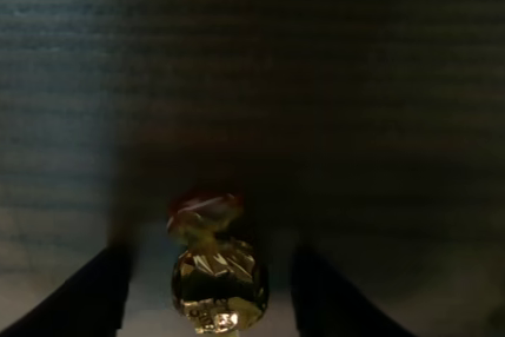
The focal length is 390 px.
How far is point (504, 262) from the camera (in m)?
0.094
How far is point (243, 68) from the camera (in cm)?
7.3
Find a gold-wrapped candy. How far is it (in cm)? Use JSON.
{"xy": [219, 284], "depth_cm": 8.3}
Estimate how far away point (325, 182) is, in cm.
8.5
